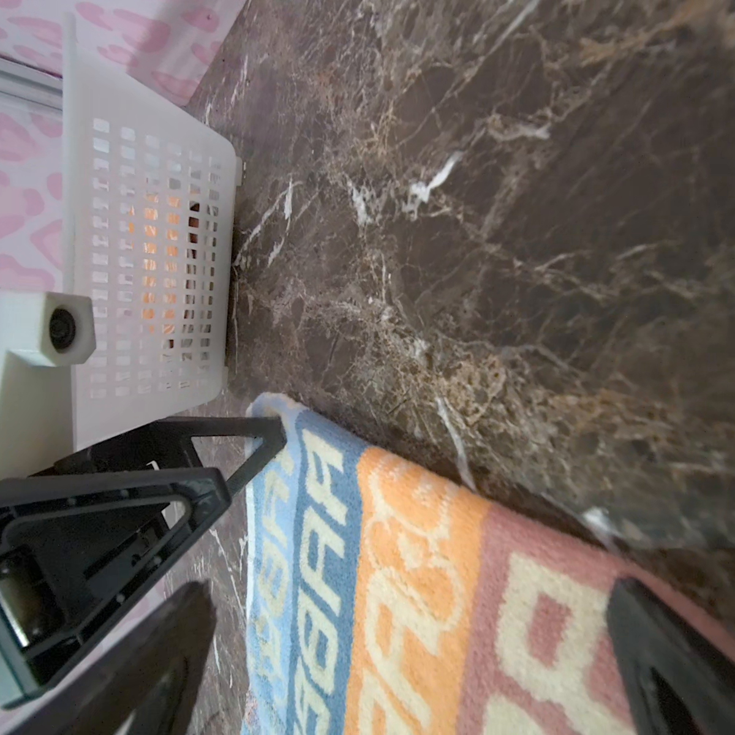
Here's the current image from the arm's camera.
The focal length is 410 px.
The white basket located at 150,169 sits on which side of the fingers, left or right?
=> left
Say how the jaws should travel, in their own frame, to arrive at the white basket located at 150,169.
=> 6.4 inches to the left, 3.0 inches up and 9.0 inches forward
